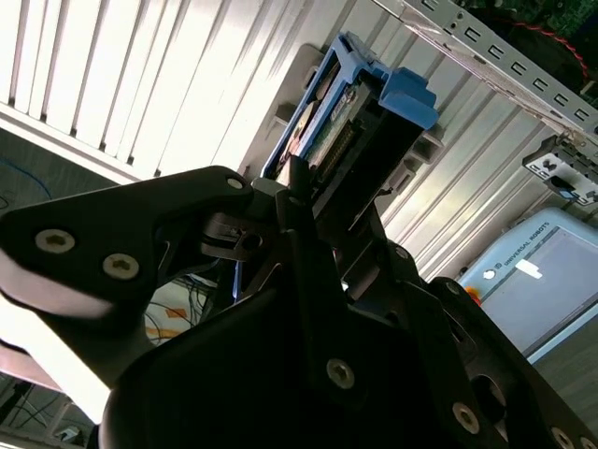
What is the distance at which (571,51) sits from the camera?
0.878ft

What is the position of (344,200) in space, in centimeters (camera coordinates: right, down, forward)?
(1.7, -0.8, 13.4)

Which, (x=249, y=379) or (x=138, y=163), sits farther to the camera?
(x=138, y=163)

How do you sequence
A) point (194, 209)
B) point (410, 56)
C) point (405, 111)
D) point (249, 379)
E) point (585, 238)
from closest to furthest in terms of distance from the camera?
point (249, 379), point (194, 209), point (405, 111), point (410, 56), point (585, 238)

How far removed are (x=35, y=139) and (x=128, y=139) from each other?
13.1 centimetres

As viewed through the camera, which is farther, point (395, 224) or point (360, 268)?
point (395, 224)

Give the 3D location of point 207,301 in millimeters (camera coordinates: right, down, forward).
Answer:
(-365, 321, 1497)

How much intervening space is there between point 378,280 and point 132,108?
456 millimetres

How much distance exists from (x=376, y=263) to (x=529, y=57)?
25.4 centimetres

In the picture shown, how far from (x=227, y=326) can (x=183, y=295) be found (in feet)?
5.246

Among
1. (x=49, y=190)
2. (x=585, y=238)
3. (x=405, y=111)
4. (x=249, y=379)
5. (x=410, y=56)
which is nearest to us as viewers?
(x=249, y=379)

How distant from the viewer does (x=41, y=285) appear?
6.3cm

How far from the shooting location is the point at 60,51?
43.8 centimetres

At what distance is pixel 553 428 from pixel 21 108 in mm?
608

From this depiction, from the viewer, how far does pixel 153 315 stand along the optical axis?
1.646m

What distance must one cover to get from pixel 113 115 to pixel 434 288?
483mm

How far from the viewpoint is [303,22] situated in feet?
1.341

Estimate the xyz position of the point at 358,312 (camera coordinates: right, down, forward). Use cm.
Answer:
(1.5, 2.2, 9.0)

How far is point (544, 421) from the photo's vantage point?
0.082 meters

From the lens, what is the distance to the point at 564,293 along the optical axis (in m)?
0.561

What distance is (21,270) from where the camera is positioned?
0.205ft

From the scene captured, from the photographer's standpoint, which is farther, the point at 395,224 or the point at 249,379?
the point at 395,224

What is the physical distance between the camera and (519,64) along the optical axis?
26.4cm
